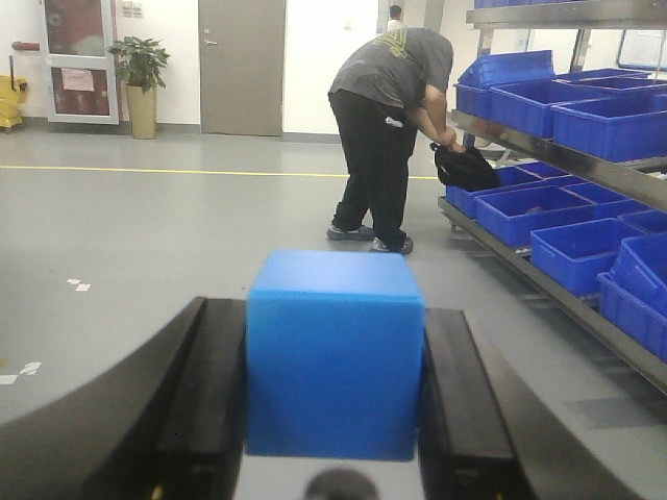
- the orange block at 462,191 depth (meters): Not found
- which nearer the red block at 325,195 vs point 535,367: Not in view
